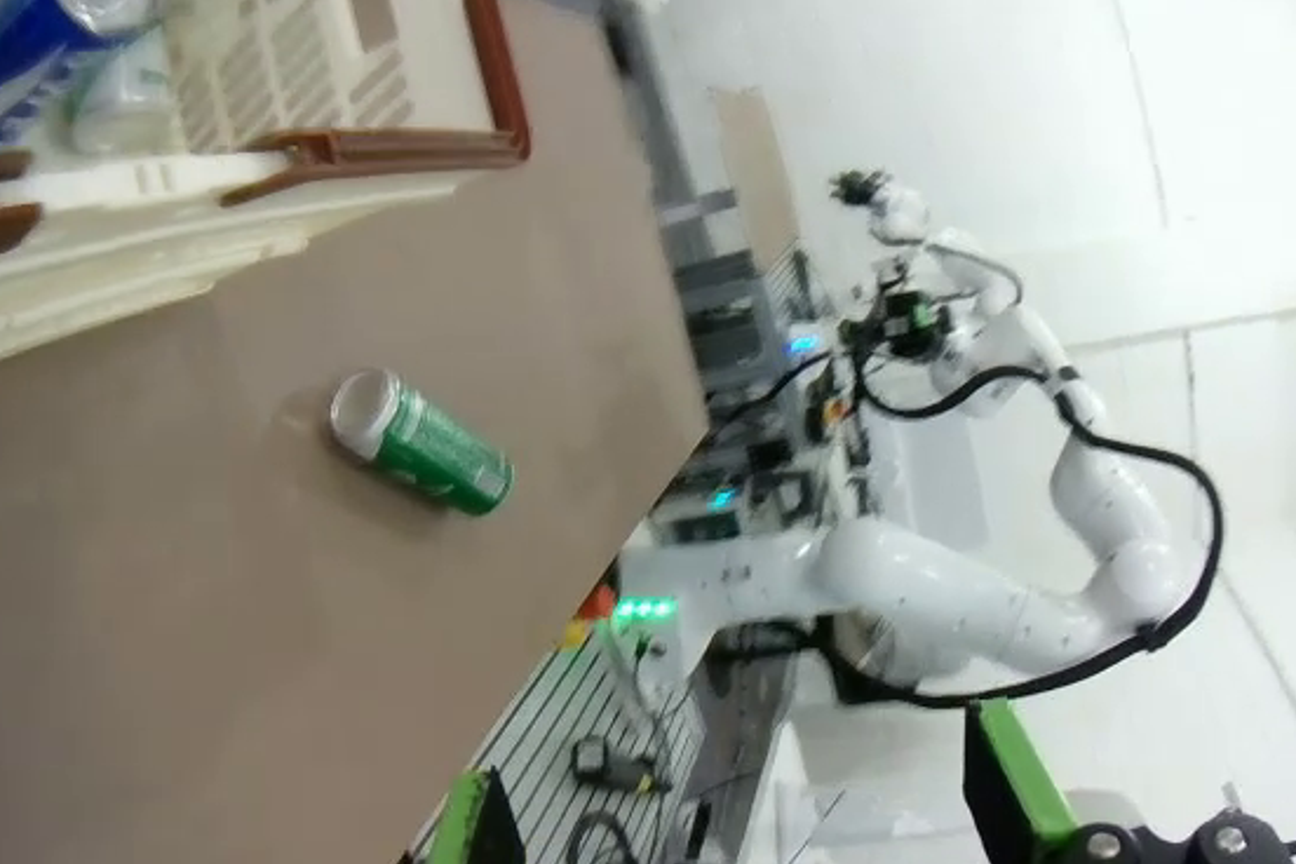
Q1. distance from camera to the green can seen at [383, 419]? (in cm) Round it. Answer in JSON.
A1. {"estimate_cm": 46}

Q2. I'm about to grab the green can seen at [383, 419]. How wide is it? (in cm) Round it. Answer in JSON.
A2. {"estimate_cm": 5}

